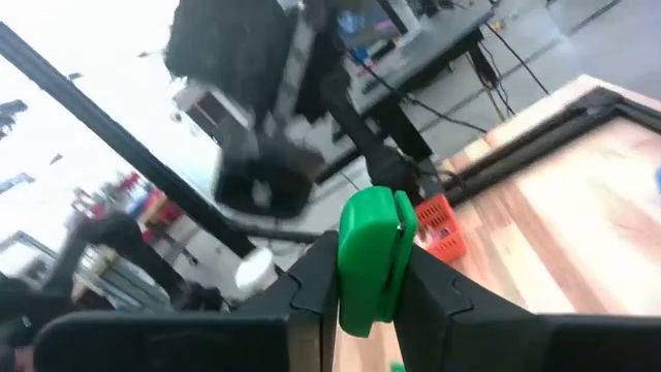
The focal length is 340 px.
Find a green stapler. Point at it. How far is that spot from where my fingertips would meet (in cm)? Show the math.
Where the fingertips would meet: pixel (363, 244), depth ≈ 10.9 cm
Green stapler: pixel (374, 253), depth ≈ 8.0 cm
Forward = object depth − fingertip depth = 8.0 − 10.9 = -2.9 cm
Right of the fingertips ≈ 0.0 cm
Down from the fingertips ≈ -0.3 cm
Distance = √(forward² + right² + down²) = √((-2.9)² + 0.0² + (-0.3)²) = 2.9 cm
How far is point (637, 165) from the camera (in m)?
0.465
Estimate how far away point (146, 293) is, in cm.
319.0
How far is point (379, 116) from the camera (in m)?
1.066
